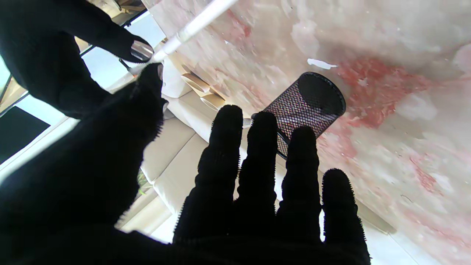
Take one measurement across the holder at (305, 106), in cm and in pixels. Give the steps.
Real span ≈ 7.8 cm
Edge pixels: (282, 92), (320, 134)
Apparent span = √((320 − 282)² + (134 − 92)²) = 57 px
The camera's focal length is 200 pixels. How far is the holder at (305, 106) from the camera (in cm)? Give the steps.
Depth = focal length × real span / apparent span = 200 × 7.8 / 57 = 27.4 cm
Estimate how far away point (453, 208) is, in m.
0.244
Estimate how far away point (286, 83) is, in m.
0.343
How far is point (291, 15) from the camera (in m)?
0.227
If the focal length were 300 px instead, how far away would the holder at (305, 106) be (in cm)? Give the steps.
Depth = focal length × real span / apparent span = 300 × 7.8 / 57 = 41.1 cm
